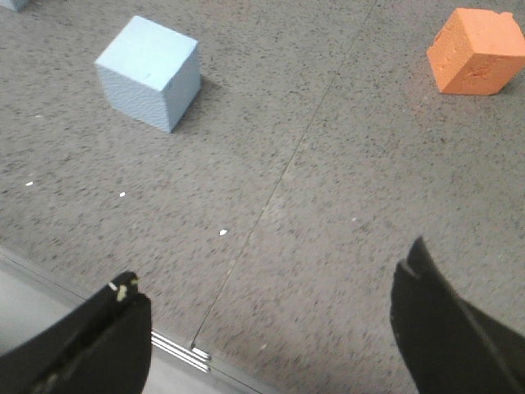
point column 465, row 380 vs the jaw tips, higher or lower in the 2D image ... lower
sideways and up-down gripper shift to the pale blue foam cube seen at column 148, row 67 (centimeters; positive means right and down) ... [-9.2, -4.7]
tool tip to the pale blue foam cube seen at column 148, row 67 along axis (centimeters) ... 23.1
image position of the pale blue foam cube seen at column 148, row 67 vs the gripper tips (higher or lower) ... higher
